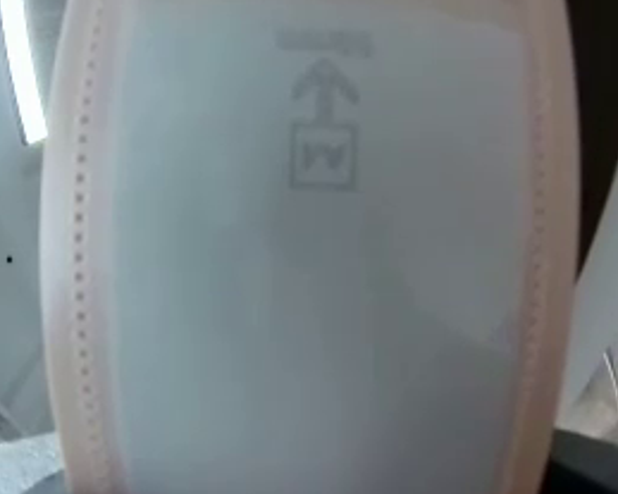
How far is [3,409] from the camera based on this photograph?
7.858 ft

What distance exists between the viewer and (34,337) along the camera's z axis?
296.3cm

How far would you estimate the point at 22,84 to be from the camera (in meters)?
1.799

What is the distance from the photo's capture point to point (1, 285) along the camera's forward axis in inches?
101.77

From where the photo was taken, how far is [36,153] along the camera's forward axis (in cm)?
286.5

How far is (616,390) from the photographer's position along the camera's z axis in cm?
84.6

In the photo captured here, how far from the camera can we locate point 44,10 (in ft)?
8.395

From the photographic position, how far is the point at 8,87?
240.8cm
